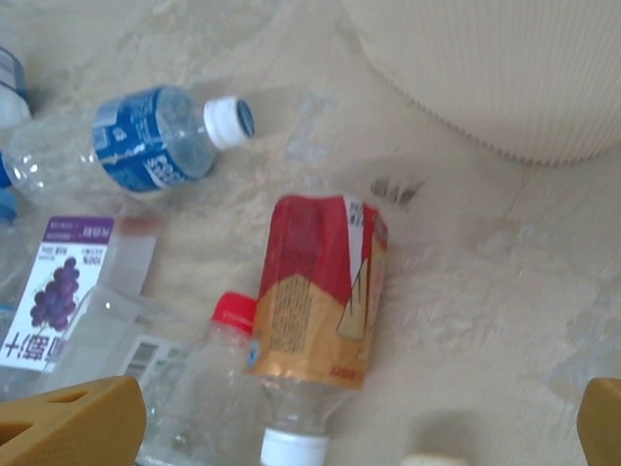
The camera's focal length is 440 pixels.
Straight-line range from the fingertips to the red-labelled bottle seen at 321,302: 10.9 cm.
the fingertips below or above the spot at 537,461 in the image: Above.
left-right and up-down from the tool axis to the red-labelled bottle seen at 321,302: Left 1.8 cm, down 4.4 cm.
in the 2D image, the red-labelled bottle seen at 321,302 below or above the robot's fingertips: Above.
